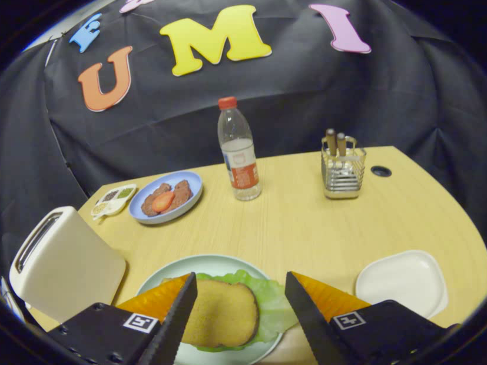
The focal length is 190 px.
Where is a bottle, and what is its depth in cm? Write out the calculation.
Pixel: (238, 151)
Opposite edges: (222, 152), (253, 145)
Span in pixels = sqrt((253 - 222)^2 + (152 - 145)^2) = 32 px
Physical span ≈ 6.2 cm
Distance from the camera = focal length * physical span / span in pixels = 190 * 6.2 / 32 = 36.8 cm
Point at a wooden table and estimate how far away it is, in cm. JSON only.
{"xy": [307, 224], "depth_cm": 31.4}
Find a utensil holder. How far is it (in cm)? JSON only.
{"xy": [343, 174], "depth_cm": 32.8}
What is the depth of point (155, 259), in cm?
30.2
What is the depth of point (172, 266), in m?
0.26
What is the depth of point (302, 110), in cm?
58.4
